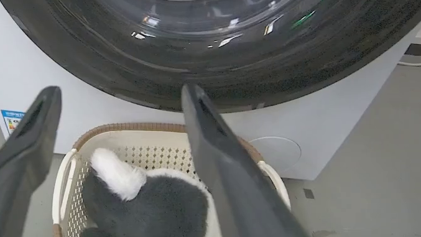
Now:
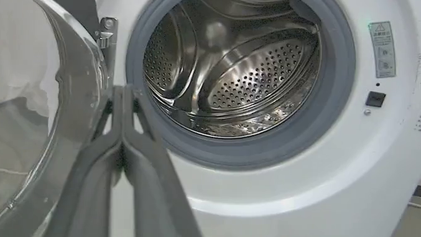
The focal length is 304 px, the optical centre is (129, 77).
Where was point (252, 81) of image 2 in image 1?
out of view
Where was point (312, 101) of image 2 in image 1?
out of view
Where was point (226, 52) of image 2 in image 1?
out of view
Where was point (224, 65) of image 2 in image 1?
out of view
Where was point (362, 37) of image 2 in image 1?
out of view
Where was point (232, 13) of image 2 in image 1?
out of view
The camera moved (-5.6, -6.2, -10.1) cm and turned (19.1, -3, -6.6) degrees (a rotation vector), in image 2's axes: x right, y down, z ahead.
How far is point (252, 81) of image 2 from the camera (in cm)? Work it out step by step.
Same point in image 1: out of view, so can't triangulate
Estimated depth ≈ 81.4 cm
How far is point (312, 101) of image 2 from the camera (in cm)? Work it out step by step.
Same point in image 1: out of view, so can't triangulate
Estimated depth ≈ 47.0 cm
